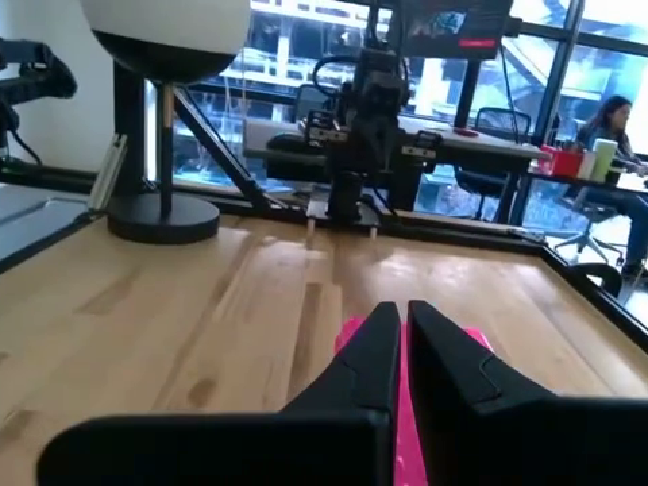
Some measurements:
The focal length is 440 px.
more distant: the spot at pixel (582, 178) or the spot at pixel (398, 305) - The spot at pixel (582, 178)
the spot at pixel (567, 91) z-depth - 3.33 m
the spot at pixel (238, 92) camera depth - 3.41 m
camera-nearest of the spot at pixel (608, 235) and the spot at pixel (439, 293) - The spot at pixel (439, 293)
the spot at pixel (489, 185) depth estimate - 2.68 m
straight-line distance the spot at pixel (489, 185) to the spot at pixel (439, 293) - 2.33 m
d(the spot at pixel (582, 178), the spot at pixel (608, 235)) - 1.10 m
